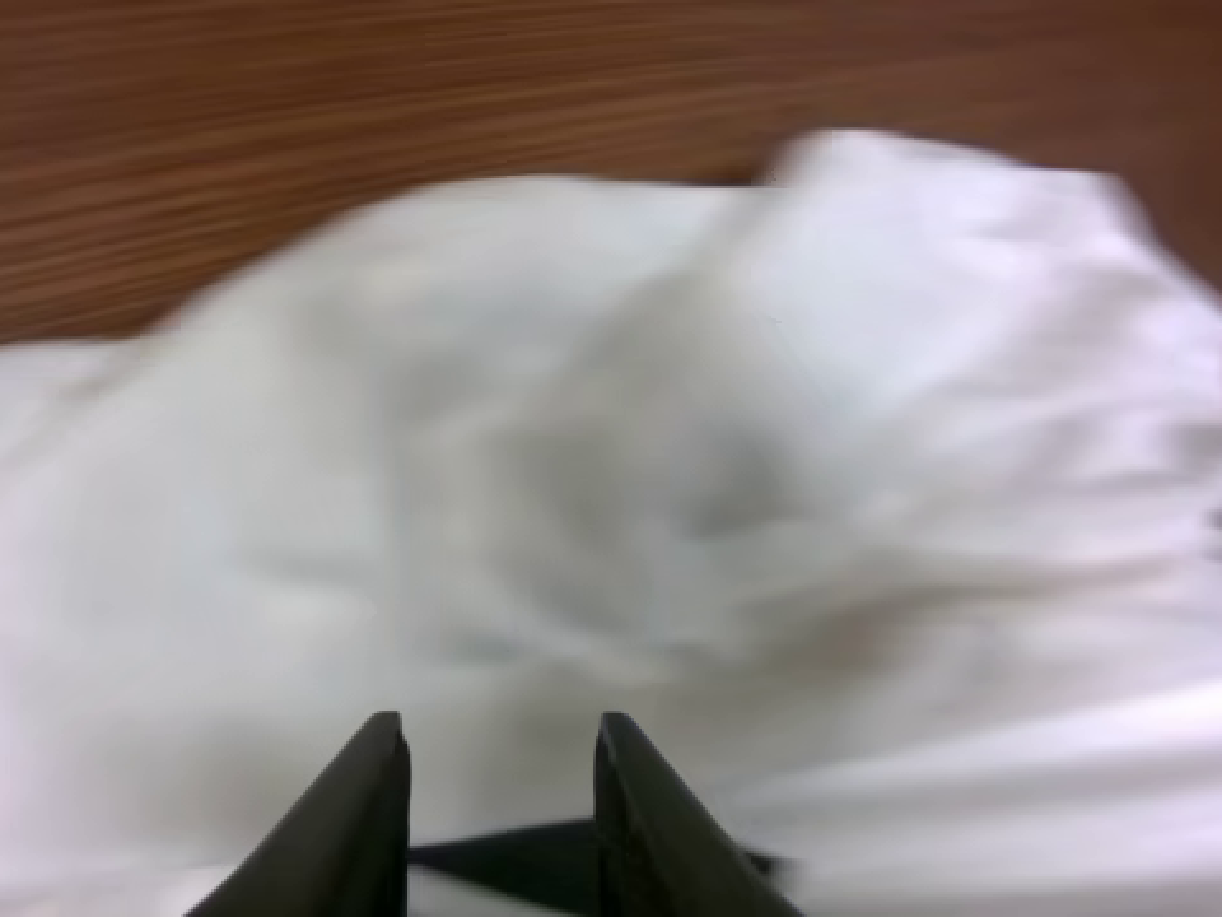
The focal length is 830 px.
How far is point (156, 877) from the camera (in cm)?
12.8
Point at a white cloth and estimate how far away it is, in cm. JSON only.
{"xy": [775, 467], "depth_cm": 17.7}
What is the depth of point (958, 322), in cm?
20.1
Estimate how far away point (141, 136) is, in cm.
14.5
